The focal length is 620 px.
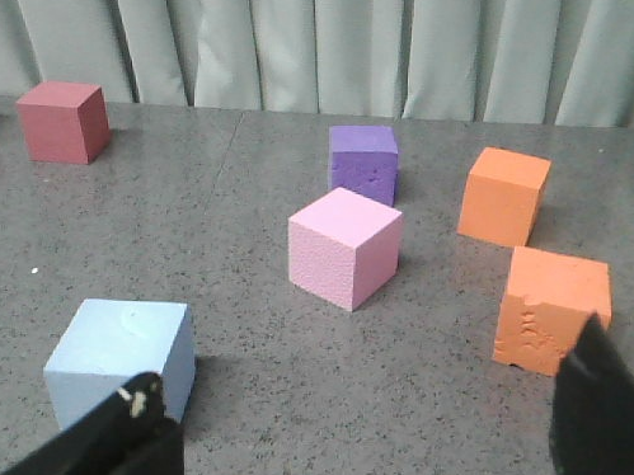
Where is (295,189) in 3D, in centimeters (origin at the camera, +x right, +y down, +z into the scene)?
(-2.1, -4.6, 60.5)

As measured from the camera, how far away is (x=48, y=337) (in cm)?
43.1

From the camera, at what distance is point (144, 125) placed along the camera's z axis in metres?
0.72

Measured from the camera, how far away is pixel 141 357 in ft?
1.10

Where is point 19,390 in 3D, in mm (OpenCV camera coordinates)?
(-180, 93, 393)

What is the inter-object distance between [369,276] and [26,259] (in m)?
0.27

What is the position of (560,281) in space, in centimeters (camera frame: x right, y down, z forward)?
(15.7, 2.8, 39.7)

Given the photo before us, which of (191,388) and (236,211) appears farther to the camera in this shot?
(236,211)

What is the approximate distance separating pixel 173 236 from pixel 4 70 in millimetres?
387

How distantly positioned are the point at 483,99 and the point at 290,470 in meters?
0.55

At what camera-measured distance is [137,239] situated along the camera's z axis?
1.738 ft

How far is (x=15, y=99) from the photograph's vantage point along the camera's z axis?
0.77 m

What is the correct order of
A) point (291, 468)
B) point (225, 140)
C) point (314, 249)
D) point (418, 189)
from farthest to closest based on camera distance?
point (225, 140)
point (418, 189)
point (314, 249)
point (291, 468)

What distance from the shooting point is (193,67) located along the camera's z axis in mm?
760

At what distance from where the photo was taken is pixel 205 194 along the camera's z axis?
59.3cm

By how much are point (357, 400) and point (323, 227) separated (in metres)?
0.12

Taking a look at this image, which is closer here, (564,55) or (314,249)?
(314,249)

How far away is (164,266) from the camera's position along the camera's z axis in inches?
19.71

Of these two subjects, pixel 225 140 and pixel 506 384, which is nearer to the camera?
pixel 506 384

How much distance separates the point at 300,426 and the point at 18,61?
0.60 meters

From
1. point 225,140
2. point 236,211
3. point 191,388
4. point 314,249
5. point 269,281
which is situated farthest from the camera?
point 225,140

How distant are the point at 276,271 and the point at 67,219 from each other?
19.4cm

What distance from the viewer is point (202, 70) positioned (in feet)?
2.46
